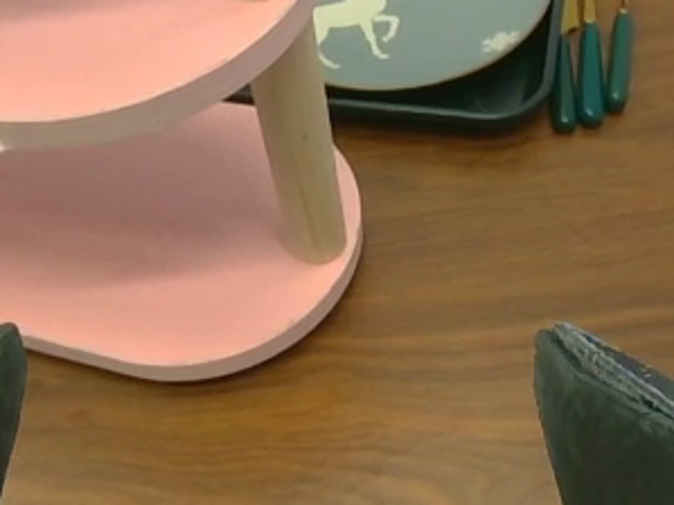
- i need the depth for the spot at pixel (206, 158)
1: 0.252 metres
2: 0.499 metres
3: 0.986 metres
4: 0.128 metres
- 2
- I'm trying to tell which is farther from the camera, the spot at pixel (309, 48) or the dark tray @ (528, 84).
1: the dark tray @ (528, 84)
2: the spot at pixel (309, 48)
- 1
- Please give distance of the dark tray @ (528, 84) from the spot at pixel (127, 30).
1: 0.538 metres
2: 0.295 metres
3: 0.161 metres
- 2
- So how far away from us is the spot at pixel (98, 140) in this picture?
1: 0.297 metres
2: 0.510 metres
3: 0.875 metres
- 1
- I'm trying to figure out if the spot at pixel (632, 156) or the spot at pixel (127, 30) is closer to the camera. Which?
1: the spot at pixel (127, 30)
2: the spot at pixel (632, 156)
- 1
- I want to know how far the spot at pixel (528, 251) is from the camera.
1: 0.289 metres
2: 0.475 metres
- 2
